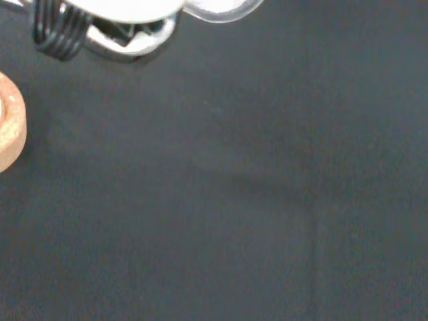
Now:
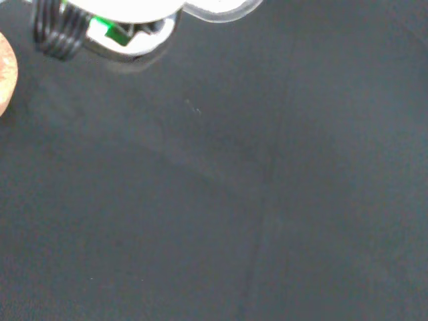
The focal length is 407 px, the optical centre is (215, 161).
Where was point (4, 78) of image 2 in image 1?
[12, 115]
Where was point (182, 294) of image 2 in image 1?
[242, 298]
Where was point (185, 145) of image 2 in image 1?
[212, 145]
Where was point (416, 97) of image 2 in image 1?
out of view
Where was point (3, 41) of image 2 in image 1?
[5, 81]
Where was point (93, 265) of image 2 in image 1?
[140, 284]
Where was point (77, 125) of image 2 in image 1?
[98, 147]
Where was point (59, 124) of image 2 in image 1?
[79, 150]
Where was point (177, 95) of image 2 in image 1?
[193, 98]
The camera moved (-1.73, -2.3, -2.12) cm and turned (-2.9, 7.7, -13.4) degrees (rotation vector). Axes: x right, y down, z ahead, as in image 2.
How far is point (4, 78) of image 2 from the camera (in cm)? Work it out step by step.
Match in image 1: (12, 115)
Lens distortion: small
Without the rotation = (12, 115) rotated by (2.9, -7.7, 13.4) degrees = (-43, 33)
Parallax in x = -43 − 4 = -47 px
Pixels from centre = -43 − 215 = -258 px
Depth = (focal length × move right − pixels from centre × move ahead) ÷ parallax = (407 × (-1.73) − (-258) × (-2.12)) ÷ (-47) = (-704.11 − 546.96) ÷ (-47) = -1251.07 ÷ (-47) = 26.6 cm
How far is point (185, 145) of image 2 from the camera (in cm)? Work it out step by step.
Match in image 1: (212, 145)
Lens distortion: small
Without the rotation = (212, 145) rotated by (2.9, -7.7, 13.4) degrees = (164, 118)
Parallax in y = 118 − 145 = -27 px
Pixels from centre = 118 − 161 = -43 px
Depth = (focal length × move down − pixels from centre × move ahead) ÷ parallax = (407 × (-2.3) − (-43) × (-2.12)) ÷ (-27) = (-936.1 − 91.16) ÷ (-27) = -1027.26 ÷ (-27) = 38.0 cm
